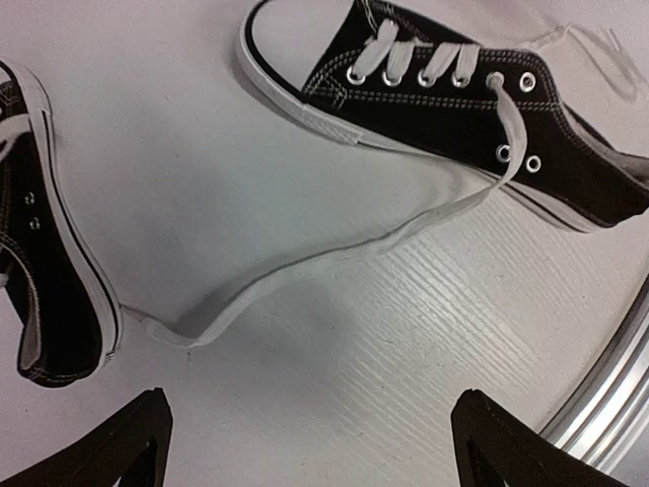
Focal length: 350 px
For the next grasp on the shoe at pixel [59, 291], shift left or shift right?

left

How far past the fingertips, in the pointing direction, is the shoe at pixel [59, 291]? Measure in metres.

0.058

